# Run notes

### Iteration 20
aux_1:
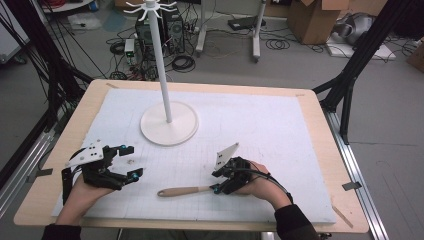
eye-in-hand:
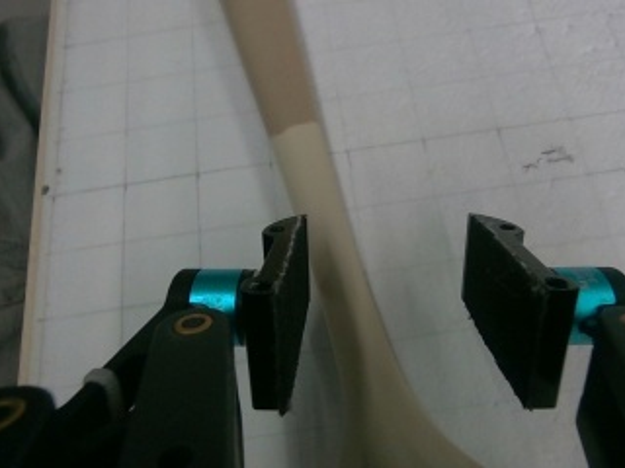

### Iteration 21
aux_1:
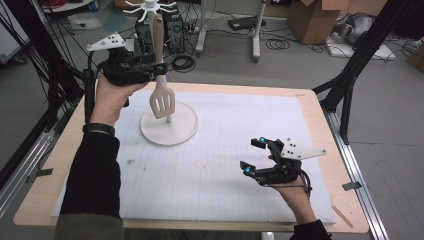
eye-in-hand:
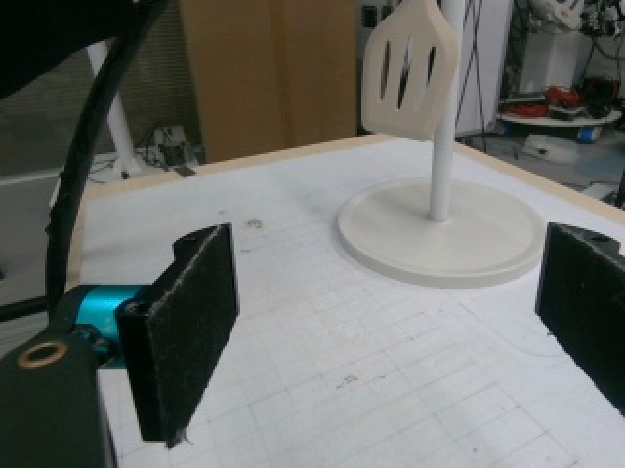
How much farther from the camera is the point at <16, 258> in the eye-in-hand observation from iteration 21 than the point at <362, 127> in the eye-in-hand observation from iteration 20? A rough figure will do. 64 inches
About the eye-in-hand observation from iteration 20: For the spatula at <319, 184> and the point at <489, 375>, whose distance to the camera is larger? the spatula at <319, 184>
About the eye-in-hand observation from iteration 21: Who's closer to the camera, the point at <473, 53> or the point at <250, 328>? the point at <250, 328>
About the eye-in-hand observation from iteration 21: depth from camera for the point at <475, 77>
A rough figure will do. 90 inches
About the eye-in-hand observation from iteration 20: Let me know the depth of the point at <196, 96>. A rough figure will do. 6 inches
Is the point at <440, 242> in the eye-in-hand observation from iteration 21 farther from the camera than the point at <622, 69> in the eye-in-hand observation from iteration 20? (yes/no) yes
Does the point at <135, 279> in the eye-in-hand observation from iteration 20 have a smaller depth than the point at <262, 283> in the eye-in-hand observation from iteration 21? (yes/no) yes
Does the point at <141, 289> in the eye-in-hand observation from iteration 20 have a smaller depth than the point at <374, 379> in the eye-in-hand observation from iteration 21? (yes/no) yes
